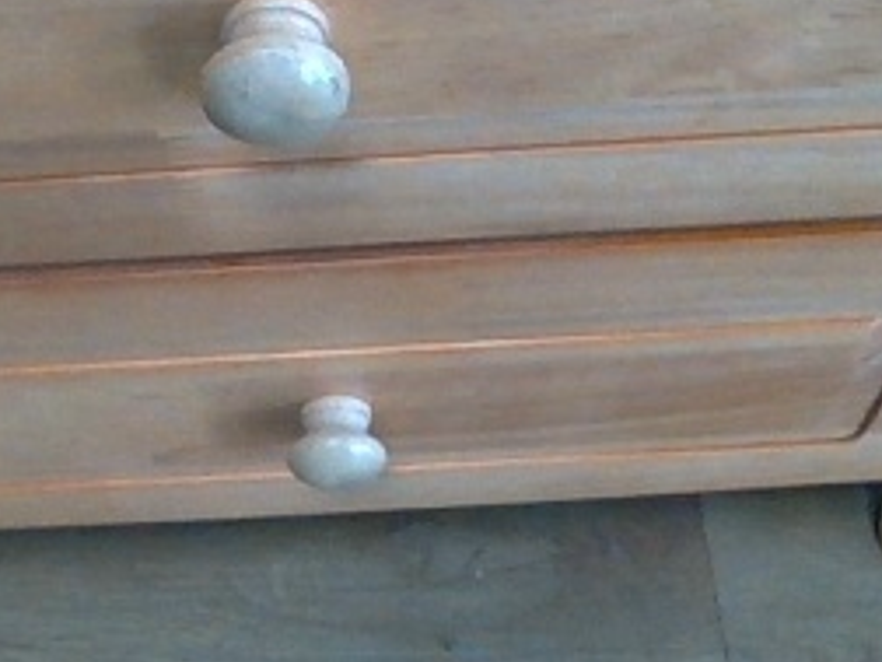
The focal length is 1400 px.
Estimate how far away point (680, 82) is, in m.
0.250
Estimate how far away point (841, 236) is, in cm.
29.4
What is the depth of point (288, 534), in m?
0.532
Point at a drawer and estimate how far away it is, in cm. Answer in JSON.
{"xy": [785, 355], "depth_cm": 34.3}
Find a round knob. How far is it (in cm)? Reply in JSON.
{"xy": [278, 89], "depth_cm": 22.3}
